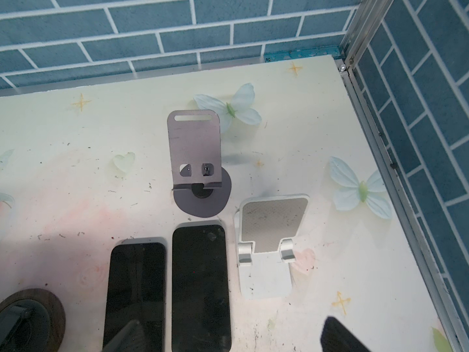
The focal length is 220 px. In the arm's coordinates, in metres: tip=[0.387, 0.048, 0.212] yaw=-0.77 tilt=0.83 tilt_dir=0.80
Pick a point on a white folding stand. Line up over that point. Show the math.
White folding stand: at (270, 250)
Going straight down, the gripper lands at: (226, 305)
Error right in the image ≈ 0.053 m
Error up in the image ≈ 0.059 m
Image right, in the arm's axes = (cos(yaw), sin(yaw)) = (cos(-0.77), sin(-0.77)) = (0.718, -0.696)
Image up, in the arm's axes = (-sin(yaw), cos(yaw)) = (0.696, 0.718)
Move = error right × image right + error up × image up = 0.053 × (0.718, -0.696) + 0.059 × (0.696, 0.718) = (0.079, 0.005) m
Goal = tip + move = (0.387, 0.048) + (0.079, 0.005) = (0.466, 0.053) m
Distance to move = √(0.079² + 0.005²) = 0.079 m
Lined up before moving (within 0.02 m)? 0.079 ≥ 0.02, so no
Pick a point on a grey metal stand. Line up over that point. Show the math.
Grey metal stand: at (197, 162)
Going straight down, the gripper lands at: (226, 305)
Error right in the image ≈ -0.036 m
Error up in the image ≈ 0.149 m
Image right, in the arm's axes = (cos(yaw), sin(yaw)) = (cos(-0.77), sin(-0.77)) = (0.718, -0.696)
Image up, in the arm's axes = (-sin(yaw), cos(yaw)) = (0.696, 0.718)
Move = error right × image right + error up × image up = -0.036 × (0.718, -0.696) + 0.149 × (0.696, 0.718) = (0.078, 0.132) m
Goal = tip + move = (0.387, 0.048) + (0.078, 0.132) = (0.465, 0.180) m
Distance to move = √(0.078² + 0.132²) = 0.153 m
Lined up before moving (within 0.02 m)? 0.153 ≥ 0.02, so no
